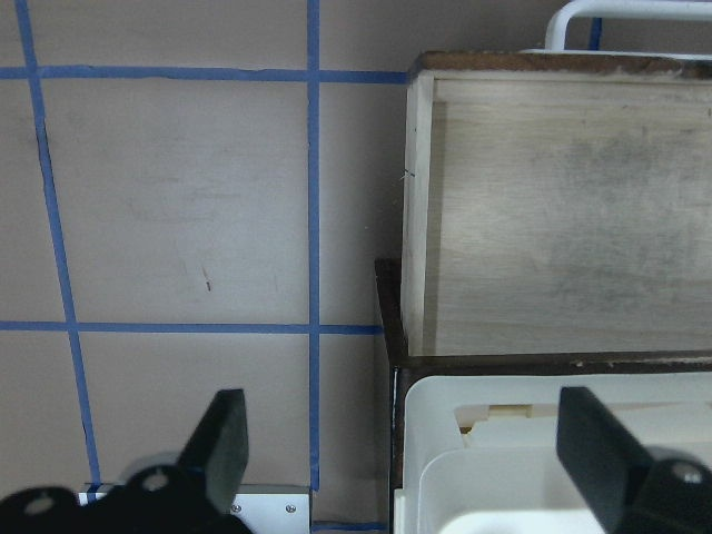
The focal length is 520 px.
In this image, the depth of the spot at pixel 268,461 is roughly 56.4 cm.
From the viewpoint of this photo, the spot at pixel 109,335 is 51.6 cm away.
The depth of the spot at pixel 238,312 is 51.0 cm.
